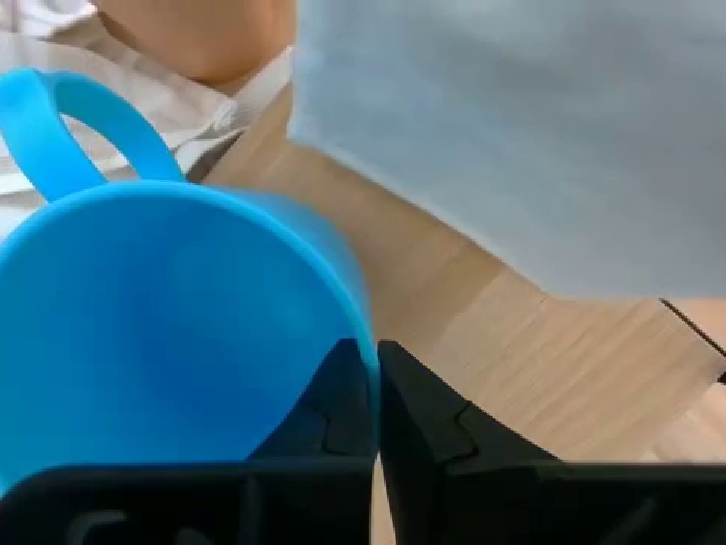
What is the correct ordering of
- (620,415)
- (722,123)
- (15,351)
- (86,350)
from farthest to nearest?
(620,415) → (86,350) → (15,351) → (722,123)

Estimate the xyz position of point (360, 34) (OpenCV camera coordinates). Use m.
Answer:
(-0.001, -0.051, 0.106)

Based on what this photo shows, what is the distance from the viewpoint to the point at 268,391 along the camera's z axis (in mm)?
150

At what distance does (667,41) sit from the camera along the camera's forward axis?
0.218ft

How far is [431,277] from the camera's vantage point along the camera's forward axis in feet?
0.632

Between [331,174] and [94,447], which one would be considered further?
[331,174]

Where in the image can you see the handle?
(79, 123)

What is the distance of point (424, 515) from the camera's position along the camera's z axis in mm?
69

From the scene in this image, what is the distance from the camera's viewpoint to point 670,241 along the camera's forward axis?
103 millimetres

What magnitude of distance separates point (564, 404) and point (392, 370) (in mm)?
129

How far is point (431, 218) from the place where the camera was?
192 mm

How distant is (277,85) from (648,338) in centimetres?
18.6

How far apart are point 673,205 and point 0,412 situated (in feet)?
0.443

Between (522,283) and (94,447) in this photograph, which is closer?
(94,447)

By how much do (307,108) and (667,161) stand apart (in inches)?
3.96

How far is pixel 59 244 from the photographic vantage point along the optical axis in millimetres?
98

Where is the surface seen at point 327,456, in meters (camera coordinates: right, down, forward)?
(-0.004, 0.022, 0.060)

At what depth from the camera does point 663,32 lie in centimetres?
6.6

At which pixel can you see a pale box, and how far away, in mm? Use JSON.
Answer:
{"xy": [502, 137], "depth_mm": 110}
